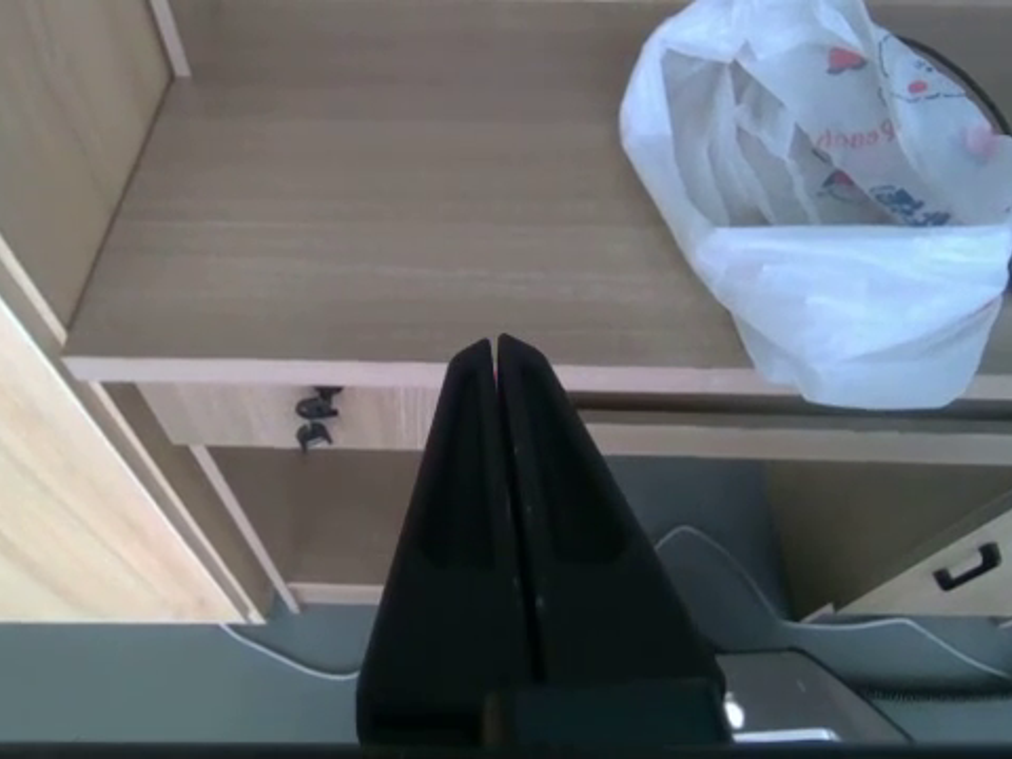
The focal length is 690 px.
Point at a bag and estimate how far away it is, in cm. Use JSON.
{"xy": [827, 190], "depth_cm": 55.5}
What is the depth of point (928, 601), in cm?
91.3
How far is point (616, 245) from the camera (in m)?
0.526
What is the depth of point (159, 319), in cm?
48.3
